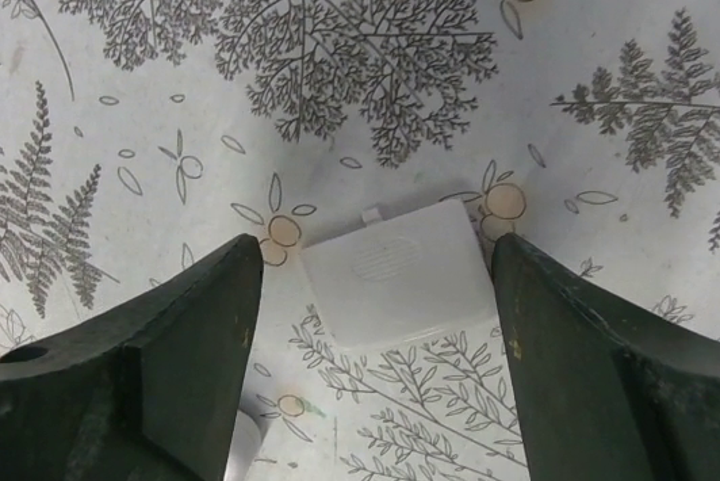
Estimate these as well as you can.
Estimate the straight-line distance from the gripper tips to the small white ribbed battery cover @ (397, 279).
0.014 metres
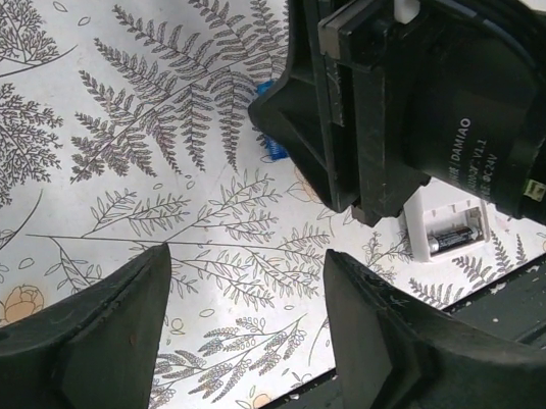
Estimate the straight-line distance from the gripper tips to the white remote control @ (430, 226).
0.160 metres
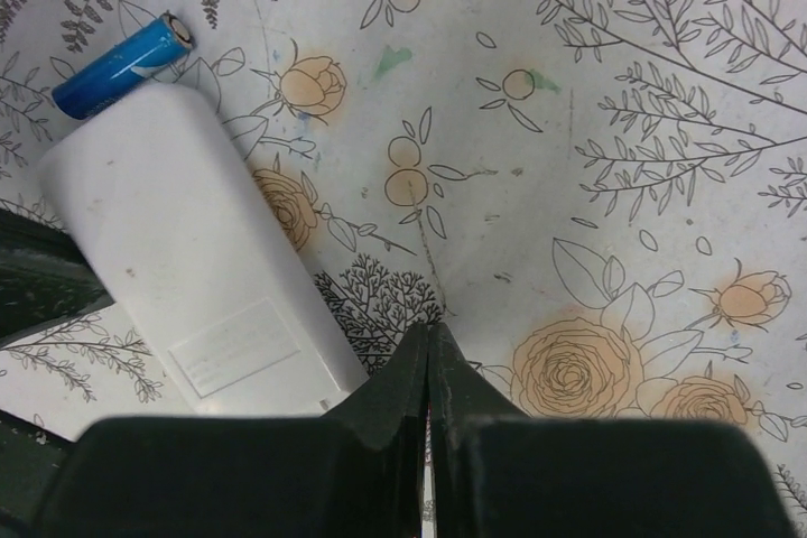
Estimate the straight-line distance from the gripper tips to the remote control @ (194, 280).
0.070 metres
